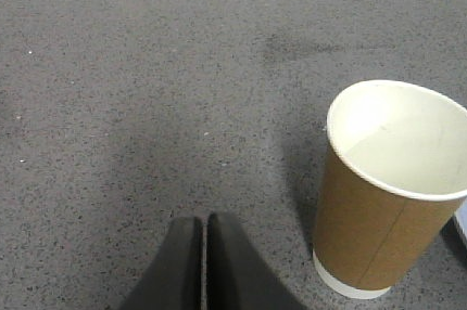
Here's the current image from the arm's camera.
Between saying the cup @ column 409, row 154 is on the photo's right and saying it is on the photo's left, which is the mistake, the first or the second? the second
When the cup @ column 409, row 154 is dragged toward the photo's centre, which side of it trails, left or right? right
